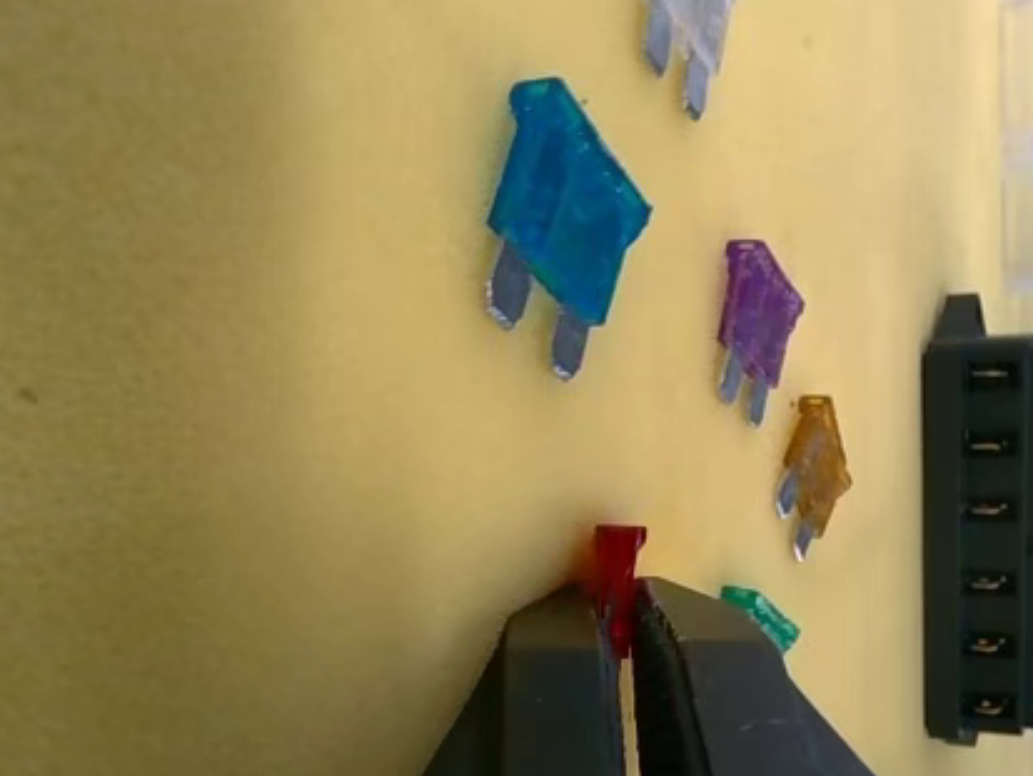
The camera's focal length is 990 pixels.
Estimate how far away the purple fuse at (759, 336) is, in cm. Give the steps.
Actual size ≈ 2.4 cm
Opposite edges: (752, 422), (767, 248)
Apparent size = √((767 − 752)² + (422 − 248)²) = 175 px
Distance from the camera = focal length × actual size / apparent size = 990 × 2.4 / 175 = 13.6 cm
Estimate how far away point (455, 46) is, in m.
0.086
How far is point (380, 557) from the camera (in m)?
0.079
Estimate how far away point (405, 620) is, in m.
0.080
